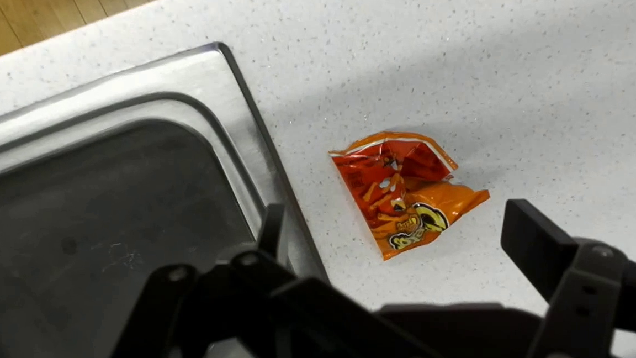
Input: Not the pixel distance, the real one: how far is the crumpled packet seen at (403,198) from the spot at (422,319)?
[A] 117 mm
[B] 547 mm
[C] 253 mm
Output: C
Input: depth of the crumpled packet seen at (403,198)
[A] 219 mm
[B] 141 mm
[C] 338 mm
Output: C
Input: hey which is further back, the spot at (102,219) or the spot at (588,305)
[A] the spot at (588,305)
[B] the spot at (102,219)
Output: B
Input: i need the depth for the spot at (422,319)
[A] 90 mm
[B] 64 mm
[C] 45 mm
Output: A
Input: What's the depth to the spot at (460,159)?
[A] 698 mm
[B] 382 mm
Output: B
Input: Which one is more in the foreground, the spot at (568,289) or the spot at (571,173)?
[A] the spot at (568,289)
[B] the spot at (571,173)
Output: A
